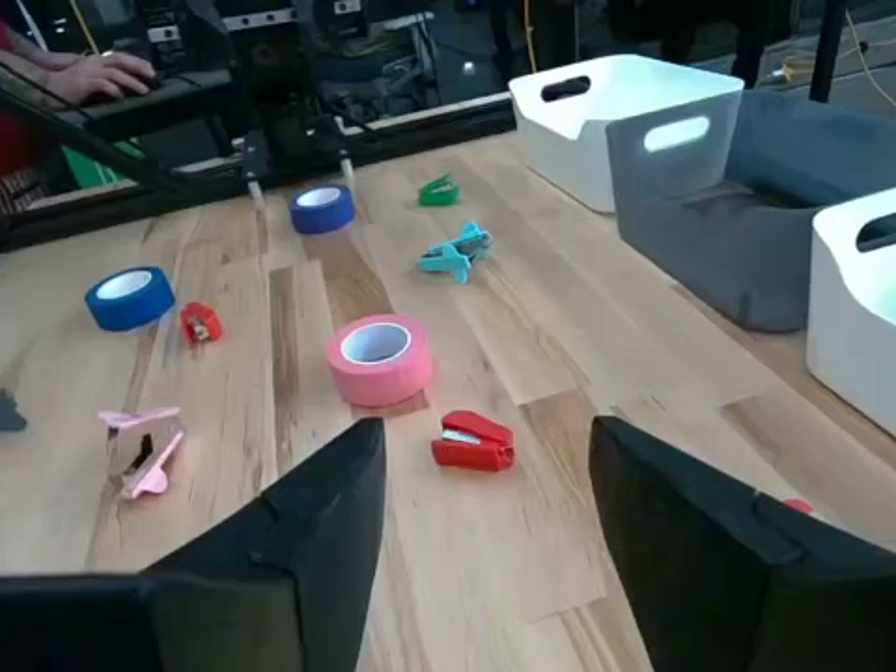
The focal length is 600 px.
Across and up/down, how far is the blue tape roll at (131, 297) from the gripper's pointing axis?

250 mm left, then 79 mm down

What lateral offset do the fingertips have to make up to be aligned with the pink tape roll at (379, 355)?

46 mm left

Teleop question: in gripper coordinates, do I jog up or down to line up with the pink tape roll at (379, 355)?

down

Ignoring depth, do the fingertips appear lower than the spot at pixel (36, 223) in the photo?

yes

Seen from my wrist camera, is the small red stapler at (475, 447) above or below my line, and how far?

96 mm down

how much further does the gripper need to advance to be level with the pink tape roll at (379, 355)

~244 mm

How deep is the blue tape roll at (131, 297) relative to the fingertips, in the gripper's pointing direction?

~351 mm

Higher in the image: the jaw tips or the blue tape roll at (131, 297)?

the blue tape roll at (131, 297)

